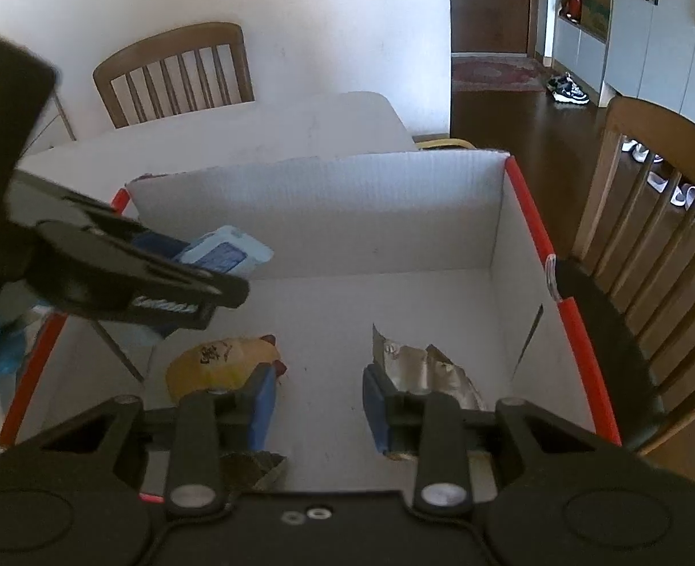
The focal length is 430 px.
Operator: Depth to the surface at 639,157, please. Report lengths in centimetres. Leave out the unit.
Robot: 168.1
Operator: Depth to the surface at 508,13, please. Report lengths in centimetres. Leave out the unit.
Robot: 236.6
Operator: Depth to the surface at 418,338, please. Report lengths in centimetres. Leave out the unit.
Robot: 29.9
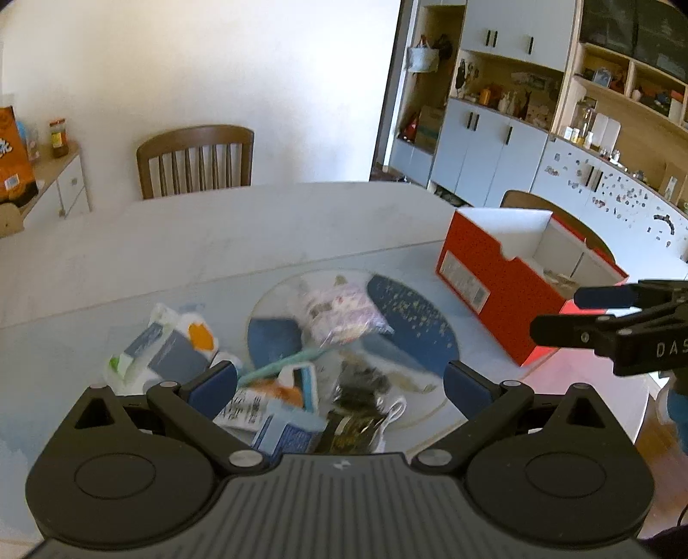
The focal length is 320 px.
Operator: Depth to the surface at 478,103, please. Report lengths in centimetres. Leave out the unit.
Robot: 220.0
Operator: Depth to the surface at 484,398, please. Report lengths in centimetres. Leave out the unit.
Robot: 9.5
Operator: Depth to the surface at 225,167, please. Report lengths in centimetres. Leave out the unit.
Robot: 114.3
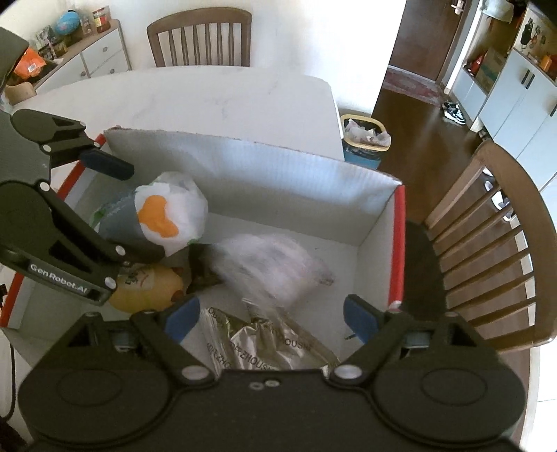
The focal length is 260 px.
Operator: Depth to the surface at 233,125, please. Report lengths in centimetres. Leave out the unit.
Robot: 36.2
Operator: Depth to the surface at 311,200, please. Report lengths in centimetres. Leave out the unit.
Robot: 22.4
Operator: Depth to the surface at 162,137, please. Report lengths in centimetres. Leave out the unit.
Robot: 19.7
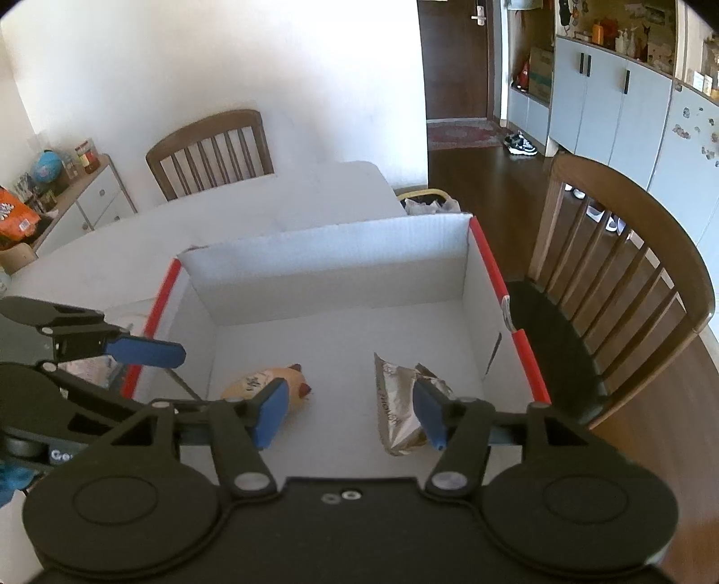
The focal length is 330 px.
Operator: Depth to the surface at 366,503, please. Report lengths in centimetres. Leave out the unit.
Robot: 5.2
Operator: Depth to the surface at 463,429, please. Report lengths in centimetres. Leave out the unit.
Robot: 7.7
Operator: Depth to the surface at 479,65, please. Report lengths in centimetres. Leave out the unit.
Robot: 218.5
